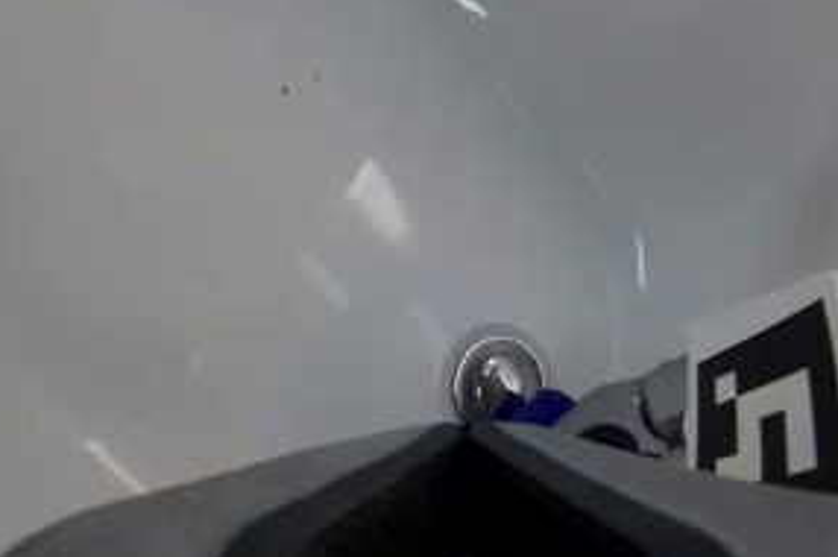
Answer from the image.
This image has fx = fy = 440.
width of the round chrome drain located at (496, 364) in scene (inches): 3
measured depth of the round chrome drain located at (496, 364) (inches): 12
